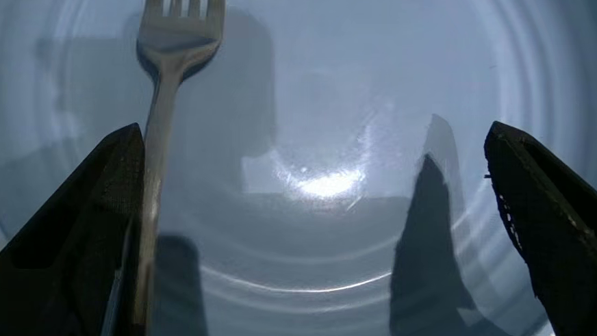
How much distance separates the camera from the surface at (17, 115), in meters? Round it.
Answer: Roughly 0.12m from the viewpoint.
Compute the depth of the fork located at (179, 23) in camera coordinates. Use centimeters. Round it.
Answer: 14cm from the camera.
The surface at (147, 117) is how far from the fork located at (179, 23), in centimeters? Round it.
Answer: That's roughly 3cm.
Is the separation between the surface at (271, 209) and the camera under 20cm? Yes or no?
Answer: Yes
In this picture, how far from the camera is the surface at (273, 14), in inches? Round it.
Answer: The depth is 6in.
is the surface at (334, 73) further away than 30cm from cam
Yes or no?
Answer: No
